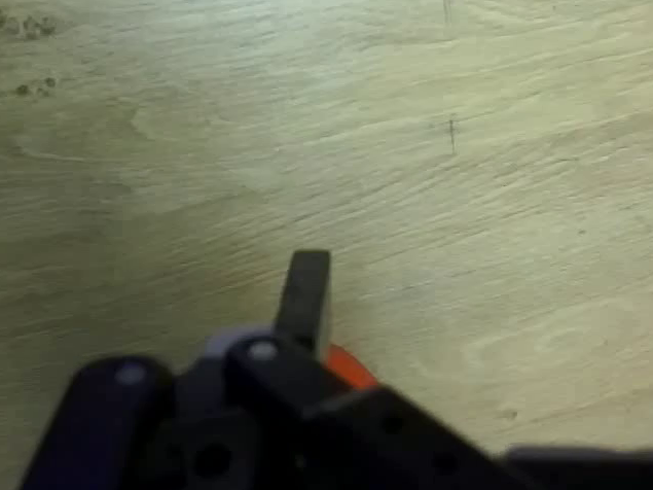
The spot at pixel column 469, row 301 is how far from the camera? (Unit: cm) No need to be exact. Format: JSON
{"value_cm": 42}
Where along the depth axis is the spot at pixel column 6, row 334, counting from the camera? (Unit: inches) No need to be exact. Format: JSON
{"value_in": 15}
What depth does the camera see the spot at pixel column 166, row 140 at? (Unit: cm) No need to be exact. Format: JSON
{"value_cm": 36}
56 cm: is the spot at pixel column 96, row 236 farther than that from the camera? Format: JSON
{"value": false}
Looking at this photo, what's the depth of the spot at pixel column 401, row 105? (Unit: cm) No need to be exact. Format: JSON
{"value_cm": 38}
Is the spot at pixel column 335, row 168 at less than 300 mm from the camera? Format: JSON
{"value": false}
